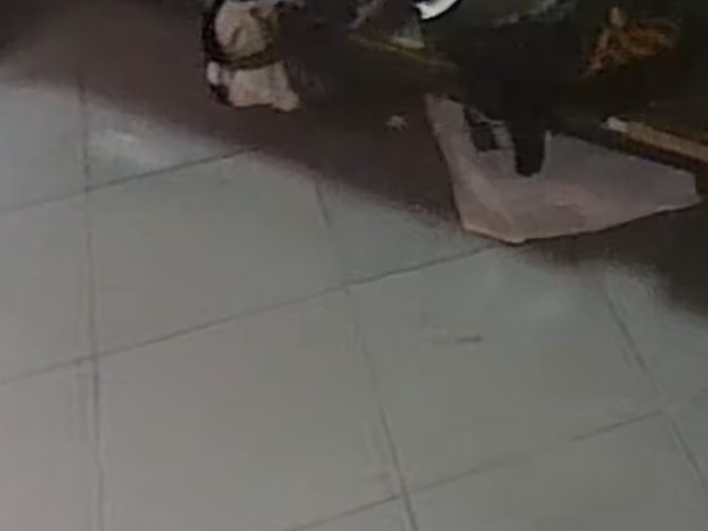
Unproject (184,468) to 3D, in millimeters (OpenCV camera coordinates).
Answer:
(-242, 294, 1625)

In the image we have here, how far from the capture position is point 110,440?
1647 mm

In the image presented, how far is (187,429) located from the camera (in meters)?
1.645

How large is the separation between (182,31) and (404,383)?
82.7 cm

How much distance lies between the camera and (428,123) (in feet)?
6.272

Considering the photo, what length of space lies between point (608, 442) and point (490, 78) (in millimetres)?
658

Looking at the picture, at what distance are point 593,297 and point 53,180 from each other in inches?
42.78

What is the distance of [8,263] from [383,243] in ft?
2.252

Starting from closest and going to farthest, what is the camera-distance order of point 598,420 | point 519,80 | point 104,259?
point 598,420
point 519,80
point 104,259

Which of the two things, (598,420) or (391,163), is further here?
(391,163)

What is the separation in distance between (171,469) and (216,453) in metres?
0.065

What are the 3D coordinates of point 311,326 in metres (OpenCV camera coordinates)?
(-0.063, 0.094, 1.707)

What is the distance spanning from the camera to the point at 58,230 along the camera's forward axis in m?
2.030

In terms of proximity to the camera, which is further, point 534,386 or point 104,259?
point 104,259

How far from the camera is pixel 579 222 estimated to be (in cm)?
177.9

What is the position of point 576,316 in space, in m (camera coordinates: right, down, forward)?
(0.352, 0.082, 1.598)

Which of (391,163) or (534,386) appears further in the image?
(391,163)

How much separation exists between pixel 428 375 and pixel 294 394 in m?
0.213

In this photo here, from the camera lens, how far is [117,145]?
2.119 meters

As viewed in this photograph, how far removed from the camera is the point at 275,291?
72.98 inches

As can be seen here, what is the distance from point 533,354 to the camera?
1607mm

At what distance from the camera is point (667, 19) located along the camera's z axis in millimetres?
1604

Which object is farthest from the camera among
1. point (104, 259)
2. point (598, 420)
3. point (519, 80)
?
point (104, 259)
